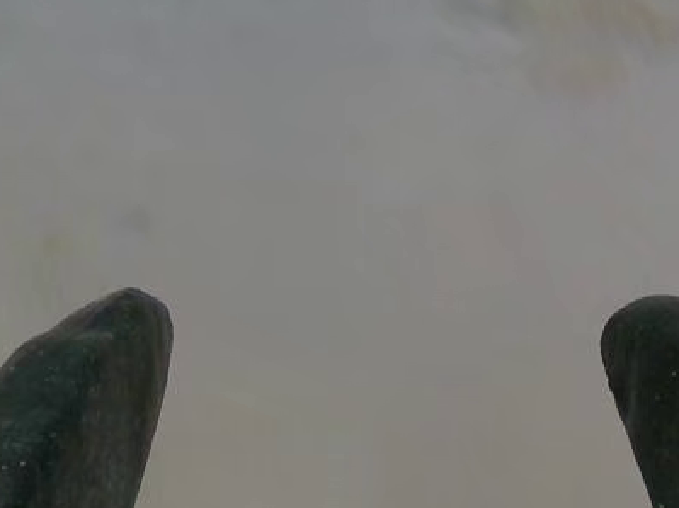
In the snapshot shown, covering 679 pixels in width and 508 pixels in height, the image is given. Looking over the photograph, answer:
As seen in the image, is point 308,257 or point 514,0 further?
point 308,257

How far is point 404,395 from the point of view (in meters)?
0.40

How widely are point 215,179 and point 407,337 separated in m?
0.14

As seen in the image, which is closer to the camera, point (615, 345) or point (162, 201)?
point (615, 345)

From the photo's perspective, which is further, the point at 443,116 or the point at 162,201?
the point at 162,201

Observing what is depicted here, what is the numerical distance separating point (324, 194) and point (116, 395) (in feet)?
0.92

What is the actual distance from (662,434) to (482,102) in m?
0.24

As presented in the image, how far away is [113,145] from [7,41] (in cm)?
7.6

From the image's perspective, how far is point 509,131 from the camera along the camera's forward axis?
1.013 feet

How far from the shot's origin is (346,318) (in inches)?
15.27

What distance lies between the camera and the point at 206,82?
34.3cm

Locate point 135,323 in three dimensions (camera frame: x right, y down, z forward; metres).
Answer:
(-0.026, 0.009, 0.087)

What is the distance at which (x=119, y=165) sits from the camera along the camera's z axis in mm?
385

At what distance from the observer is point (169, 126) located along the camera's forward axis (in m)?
0.36

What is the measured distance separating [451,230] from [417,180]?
0.098ft

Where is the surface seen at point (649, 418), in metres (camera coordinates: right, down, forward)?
(0.041, 0.022, 0.091)

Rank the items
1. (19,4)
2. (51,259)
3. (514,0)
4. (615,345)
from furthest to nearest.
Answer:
(51,259) → (19,4) → (514,0) → (615,345)

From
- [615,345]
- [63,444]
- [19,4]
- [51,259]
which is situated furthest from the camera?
[51,259]

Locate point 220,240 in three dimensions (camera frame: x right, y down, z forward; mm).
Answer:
(-68, -8, 389)

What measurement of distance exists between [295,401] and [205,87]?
0.662ft

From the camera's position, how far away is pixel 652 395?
0.09 meters

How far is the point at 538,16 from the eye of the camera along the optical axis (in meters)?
0.28

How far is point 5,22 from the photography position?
0.36 meters
